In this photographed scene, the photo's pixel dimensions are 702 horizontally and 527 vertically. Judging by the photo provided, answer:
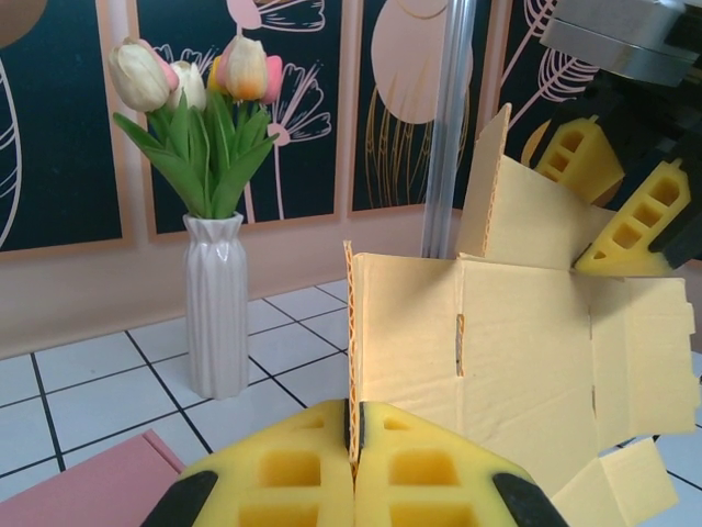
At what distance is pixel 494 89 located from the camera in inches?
32.28

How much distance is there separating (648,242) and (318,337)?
1.411ft

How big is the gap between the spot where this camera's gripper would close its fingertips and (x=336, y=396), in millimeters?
369

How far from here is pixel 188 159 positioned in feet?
1.165

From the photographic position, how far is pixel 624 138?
21.7 centimetres

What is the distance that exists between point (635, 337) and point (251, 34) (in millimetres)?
592

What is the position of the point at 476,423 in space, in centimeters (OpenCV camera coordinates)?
(4.3, 5.3, 14.4)

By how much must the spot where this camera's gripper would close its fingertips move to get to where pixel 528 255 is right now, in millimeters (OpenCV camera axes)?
(70, -38, 80)

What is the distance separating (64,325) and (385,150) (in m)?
0.589

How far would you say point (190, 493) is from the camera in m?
0.058

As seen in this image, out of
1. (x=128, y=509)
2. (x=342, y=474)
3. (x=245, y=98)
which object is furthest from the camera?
(x=245, y=98)

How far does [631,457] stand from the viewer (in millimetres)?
239

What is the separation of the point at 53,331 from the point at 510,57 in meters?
0.845

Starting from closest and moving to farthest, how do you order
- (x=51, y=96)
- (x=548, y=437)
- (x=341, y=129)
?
(x=548, y=437)
(x=51, y=96)
(x=341, y=129)

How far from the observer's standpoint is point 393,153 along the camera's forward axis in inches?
32.93

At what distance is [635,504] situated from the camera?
0.232m

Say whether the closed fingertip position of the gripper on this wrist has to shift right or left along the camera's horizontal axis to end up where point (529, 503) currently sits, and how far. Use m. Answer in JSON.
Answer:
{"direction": "right", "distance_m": 0.022}

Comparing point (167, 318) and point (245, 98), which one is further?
point (167, 318)

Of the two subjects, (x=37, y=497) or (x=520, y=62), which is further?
(x=520, y=62)

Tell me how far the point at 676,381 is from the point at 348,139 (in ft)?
2.018

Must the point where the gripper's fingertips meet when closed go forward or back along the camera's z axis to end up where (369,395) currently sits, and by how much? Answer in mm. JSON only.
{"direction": "forward", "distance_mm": 18}

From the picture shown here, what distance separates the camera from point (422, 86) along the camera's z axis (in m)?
0.844

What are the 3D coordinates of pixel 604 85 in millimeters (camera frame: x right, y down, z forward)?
(123, -87, 206)

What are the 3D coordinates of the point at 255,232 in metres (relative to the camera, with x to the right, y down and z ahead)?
(-0.148, -0.053, 0.686)

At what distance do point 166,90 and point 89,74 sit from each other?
10.68 inches

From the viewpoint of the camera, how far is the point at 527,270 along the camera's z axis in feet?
0.568

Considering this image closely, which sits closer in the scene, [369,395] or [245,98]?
[369,395]
